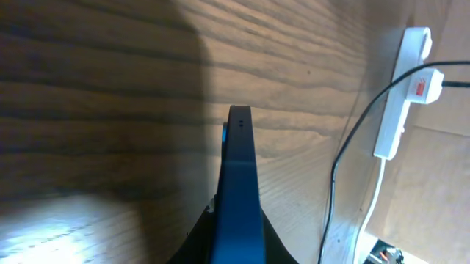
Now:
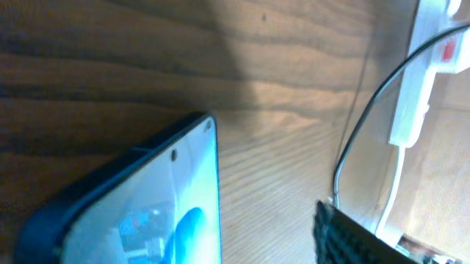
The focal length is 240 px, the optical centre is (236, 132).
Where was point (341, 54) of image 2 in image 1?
[346, 90]
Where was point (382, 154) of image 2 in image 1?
[367, 165]
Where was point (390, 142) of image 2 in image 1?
[374, 154]
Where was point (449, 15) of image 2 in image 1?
[422, 58]
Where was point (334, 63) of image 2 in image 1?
[341, 96]
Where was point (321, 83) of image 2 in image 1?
[331, 111]
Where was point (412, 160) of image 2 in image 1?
[389, 172]
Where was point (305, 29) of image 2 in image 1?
[326, 75]
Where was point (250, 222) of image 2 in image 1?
[280, 209]
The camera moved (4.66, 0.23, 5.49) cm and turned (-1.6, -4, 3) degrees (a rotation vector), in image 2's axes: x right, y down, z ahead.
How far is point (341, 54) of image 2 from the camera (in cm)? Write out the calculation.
Same point in image 1: (346, 90)
Lens distortion: small
Corrected for the turn = (346, 90) rotated by (1.6, 4, -3) degrees = (365, 75)
Disparity in x = 365 − 341 = 24 px
Pixels from centre = 365 − 236 = 129 px
Depth = (focal length × move right − pixels from centre × move ahead) ÷ disparity = (240 × 4.66 − 129 × 5.49) ÷ 24 = (1118.4 − 708.21) ÷ 24 = 410.19 ÷ 24 = 17.1 cm
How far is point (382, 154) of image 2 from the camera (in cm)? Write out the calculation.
Same point in image 1: (367, 165)
Lens distortion: small
Corrected for the turn = (367, 165) rotated by (1.6, 4, -3) degrees = (391, 152)
Disparity in x = 391 − 382 = 9 px, too small to triangulate
Depth ≈ 32.6 cm
